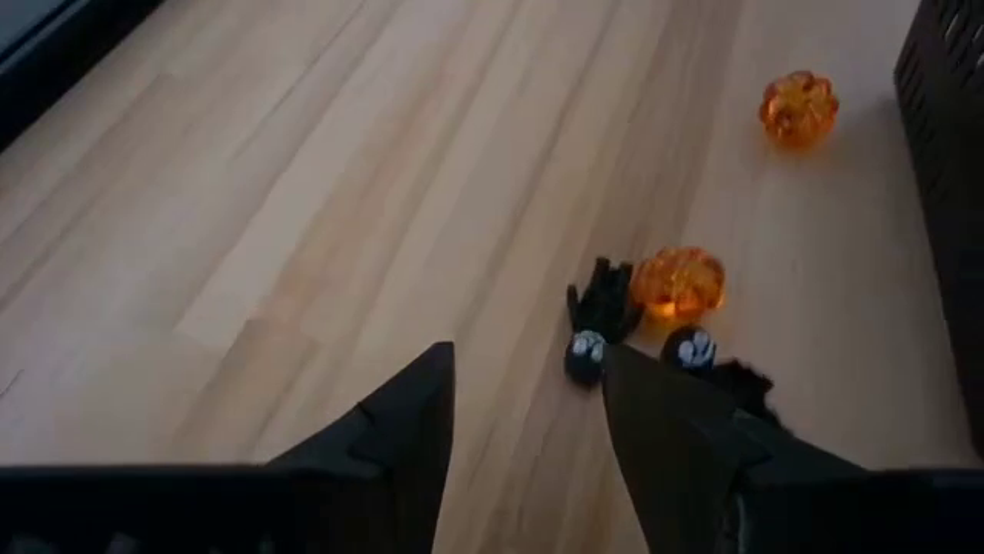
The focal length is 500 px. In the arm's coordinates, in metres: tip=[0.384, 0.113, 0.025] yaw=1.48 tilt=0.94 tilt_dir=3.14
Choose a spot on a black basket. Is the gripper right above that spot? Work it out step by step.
Black basket: pixel (941, 60)
Going straight down, the gripper lands at: (547, 410)
Error right in the picture ≈ 0.115 m
Error up in the picture ≈ 0.082 m
Picture right, in the arm's axes = (cos(yaw), sin(yaw)) = (cos(1.48), sin(1.48)) = (0.091, 0.996)
Picture up, in the arm's axes = (-sin(yaw), cos(yaw)) = (-0.996, 0.091)
Move = error right × picture right + error up × picture up = 0.115 × (0.091, 0.996) + 0.082 × (-0.996, 0.091) = (-0.071, 0.122) m
Target = tip + move = (0.384, 0.113) + (-0.071, 0.122) = (0.313, 0.235) m
Length of the move = √((-0.071)² + 0.122²) = 0.141 m
Lined up (within 0.02 m)? 0.141 ≥ 0.02, so no
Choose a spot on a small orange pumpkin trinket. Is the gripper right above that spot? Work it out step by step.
Small orange pumpkin trinket: pixel (678, 279)
Going straight down, the gripper lands at: (547, 410)
Error right in the picture ≈ 0.037 m
Error up in the picture ≈ 0.031 m
Picture right, in the arm's axes = (cos(yaw), sin(yaw)) = (cos(1.48), sin(1.48)) = (0.091, 0.996)
Picture up, in the arm's axes = (-sin(yaw), cos(yaw)) = (-0.996, 0.091)
Move = error right × picture right + error up × picture up = 0.037 × (0.091, 0.996) + 0.031 × (-0.996, 0.091) = (-0.028, 0.040) m
Target = tip + move = (0.384, 0.113) + (-0.028, 0.040) = (0.356, 0.153) m
Length of the move = √((-0.028)² + 0.040²) = 0.049 m
Lined up (within 0.02 m)? 0.049 ≥ 0.02, so no
